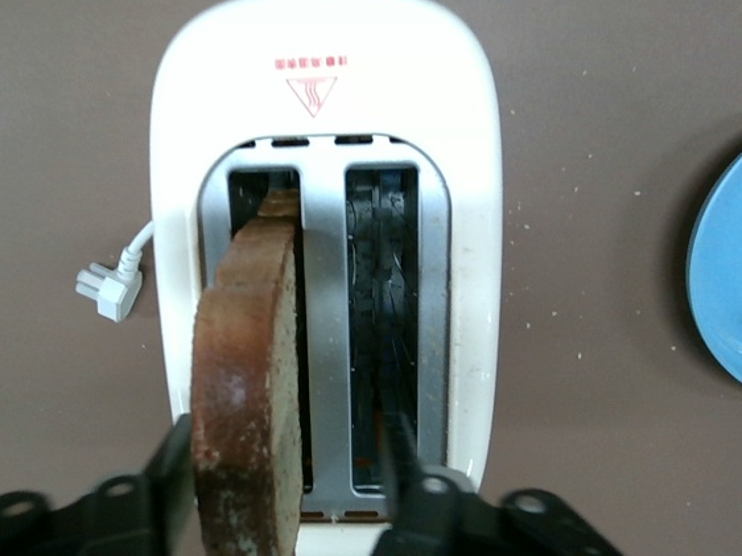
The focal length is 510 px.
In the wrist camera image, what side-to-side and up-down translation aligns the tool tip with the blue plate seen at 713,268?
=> 26.0 cm to the right, 3.3 cm up
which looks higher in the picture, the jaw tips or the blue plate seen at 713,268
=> the blue plate seen at 713,268
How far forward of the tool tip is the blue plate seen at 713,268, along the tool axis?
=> 16.4 cm
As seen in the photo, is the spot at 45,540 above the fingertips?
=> no
